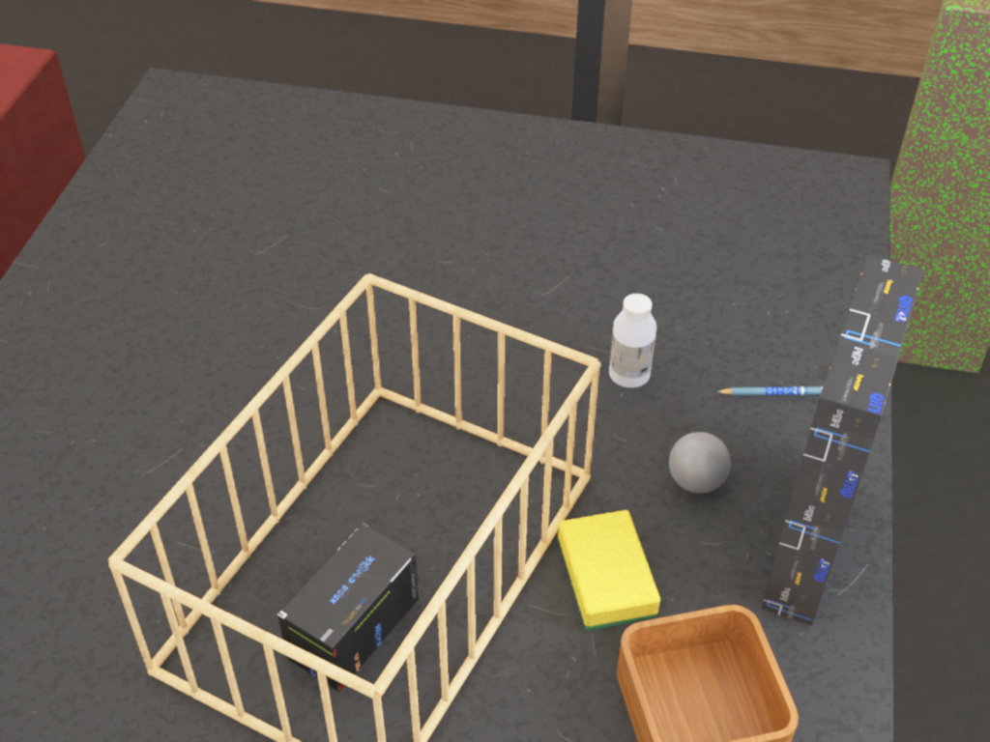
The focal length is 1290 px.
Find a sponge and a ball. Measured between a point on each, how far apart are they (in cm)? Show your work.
Sponge: at (607, 570), depth ≈ 125.5 cm
Ball: at (699, 462), depth ≈ 131.7 cm
Difference in the image plane ≈ 14.1 cm
Depth difference = 131.7 - 125.5 = 6.2 cm
Distance = √(difference in the image plane² + depth difference²) = √(14.1² + 6.2²) = 15.4 cm
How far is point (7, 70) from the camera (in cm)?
231.3
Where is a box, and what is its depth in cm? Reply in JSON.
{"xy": [841, 437], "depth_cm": 106.1}
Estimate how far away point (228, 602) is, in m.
1.263
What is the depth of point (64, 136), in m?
2.440
